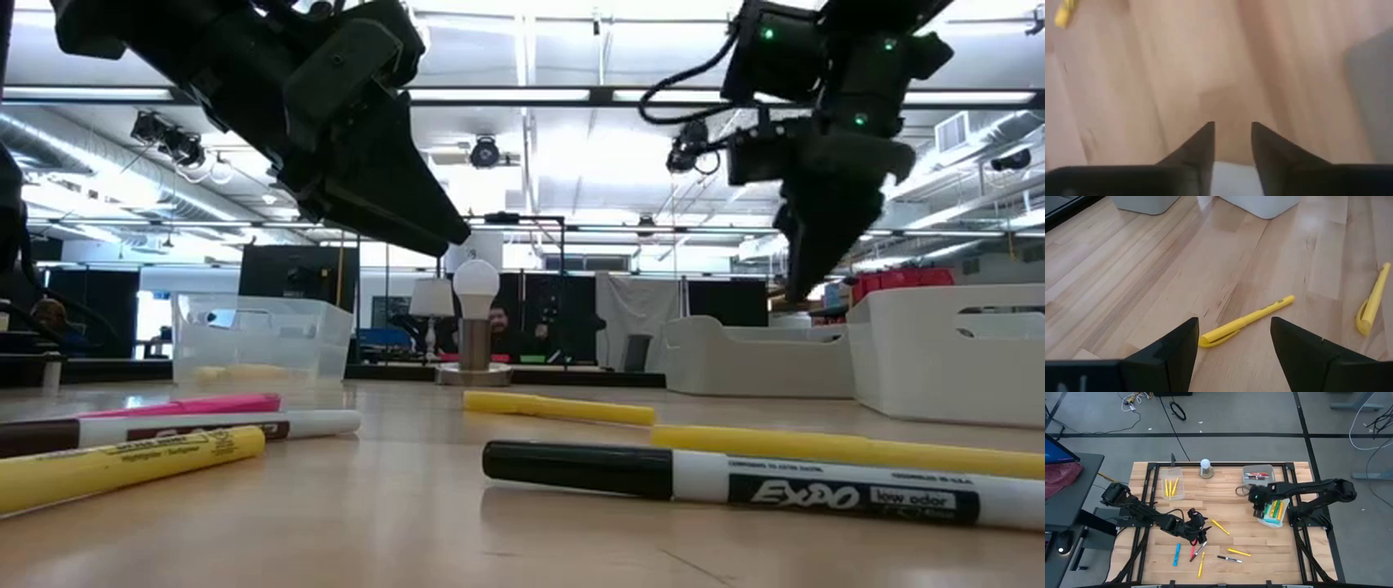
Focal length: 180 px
**In the approach direction, what's the distance between the fingertips and the yellow marker near (1246, 322)?
[a] 9.3 centimeters
[b] 4.5 centimeters
[c] 19.4 centimeters**
[a] 9.3 centimeters

**If the gripper were to line up with the yellow marker near (1246, 322), would it shift left or right?
[a] right
[b] left**
[a] right

